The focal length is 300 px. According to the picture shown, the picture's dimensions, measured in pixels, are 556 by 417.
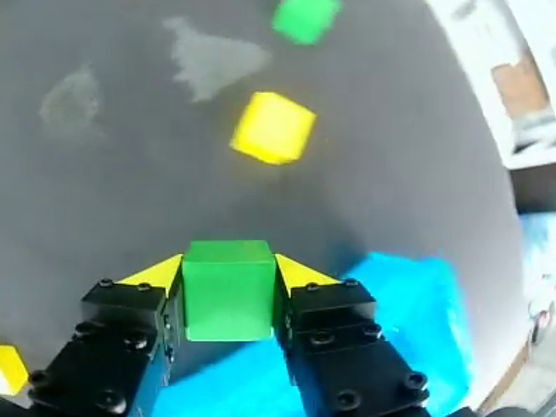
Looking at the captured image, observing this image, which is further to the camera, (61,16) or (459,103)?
(459,103)

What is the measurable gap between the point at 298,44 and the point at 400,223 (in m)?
0.154

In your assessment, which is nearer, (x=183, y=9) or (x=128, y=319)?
(x=128, y=319)

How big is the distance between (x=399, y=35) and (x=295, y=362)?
255mm

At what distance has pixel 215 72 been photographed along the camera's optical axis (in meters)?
0.172

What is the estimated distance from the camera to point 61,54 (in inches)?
5.55

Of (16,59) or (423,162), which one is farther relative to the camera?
(423,162)

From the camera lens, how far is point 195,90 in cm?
17.0

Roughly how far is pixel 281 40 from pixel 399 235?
0.169 meters

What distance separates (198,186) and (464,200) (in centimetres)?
23.0

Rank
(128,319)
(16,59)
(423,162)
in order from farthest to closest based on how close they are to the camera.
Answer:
(423,162) > (16,59) > (128,319)

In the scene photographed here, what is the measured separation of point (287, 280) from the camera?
0.095 m

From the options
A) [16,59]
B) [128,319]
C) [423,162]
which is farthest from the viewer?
[423,162]

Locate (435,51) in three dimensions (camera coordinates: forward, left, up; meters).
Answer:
(0.226, -0.157, 0.139)

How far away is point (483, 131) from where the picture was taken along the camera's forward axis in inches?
9.70

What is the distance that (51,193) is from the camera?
0.147 meters

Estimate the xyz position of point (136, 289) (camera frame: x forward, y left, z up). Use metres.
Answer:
(0.079, 0.041, -0.026)

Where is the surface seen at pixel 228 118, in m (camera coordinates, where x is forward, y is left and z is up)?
(0.176, 0.031, 0.056)

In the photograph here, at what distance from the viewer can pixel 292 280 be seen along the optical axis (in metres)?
0.095

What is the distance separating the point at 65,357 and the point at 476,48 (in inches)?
59.01

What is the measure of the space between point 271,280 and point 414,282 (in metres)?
0.088

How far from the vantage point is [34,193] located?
14.4cm

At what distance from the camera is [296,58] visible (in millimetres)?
187
